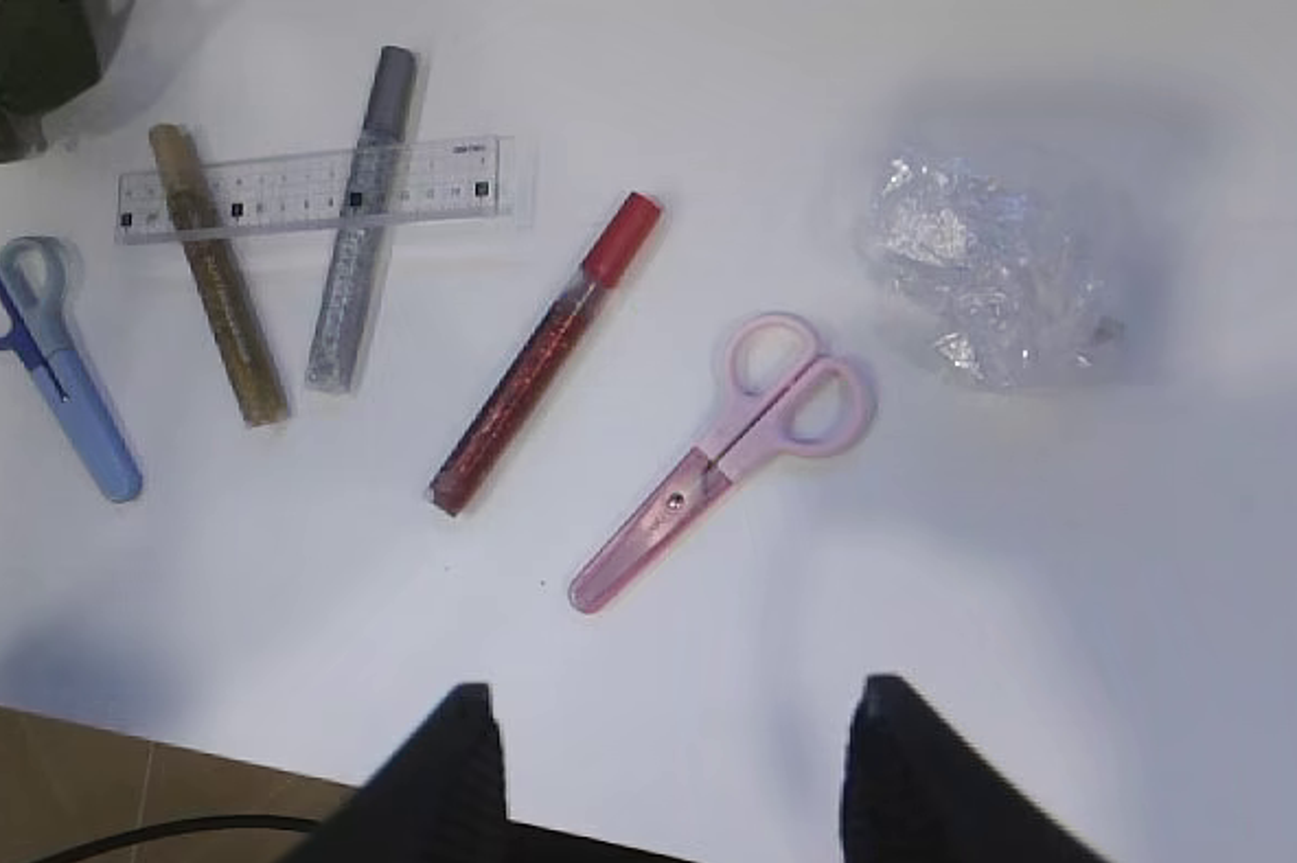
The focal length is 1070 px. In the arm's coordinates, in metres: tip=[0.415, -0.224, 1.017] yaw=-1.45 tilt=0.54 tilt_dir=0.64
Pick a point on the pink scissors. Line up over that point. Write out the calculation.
Pink scissors: at (730, 447)
Going straight down, the gripper lands at: (861, 588)
Error right in the picture ~ -0.043 m
Error up in the picture ~ 0.046 m
Picture right, in the arm's axes = (cos(yaw), sin(yaw)) = (cos(-1.45), sin(-1.45)) = (0.121, -0.993)
Picture up, in the arm's axes = (-sin(yaw), cos(yaw)) = (0.993, 0.121)
Move = error right * picture right + error up * picture up = -0.043 * (0.121, -0.993) + 0.046 * (0.993, 0.121) = (0.040, 0.048) m
Goal = tip + move = (0.415, -0.224) + (0.040, 0.048) = (0.455, -0.176) m
Length of the move = sqrt(0.040**2 + 0.048**2) = 0.062 m
Lined up before moving (within 0.02 m)? 0.062 >= 0.02, so no
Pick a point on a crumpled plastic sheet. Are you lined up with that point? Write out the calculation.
Crumpled plastic sheet: at (986, 268)
Going straight down, the gripper lands at: (861, 588)
Error right in the picture ~ 0.040 m
Error up in the picture ~ 0.095 m
Picture right, in the arm's axes = (cos(yaw), sin(yaw)) = (cos(-1.45), sin(-1.45)) = (0.121, -0.993)
Picture up, in the arm's axes = (-sin(yaw), cos(yaw)) = (0.993, 0.121)
Move = error right * picture right + error up * picture up = 0.040 * (0.121, -0.993) + 0.095 * (0.993, 0.121) = (0.099, -0.028) m
Goal = tip + move = (0.415, -0.224) + (0.099, -0.028) = (0.514, -0.252) m
Length of the move = sqrt(0.099**2 + (-0.028)**2) = 0.103 m
Lined up (within 0.02 m)? 0.103 >= 0.02, so no
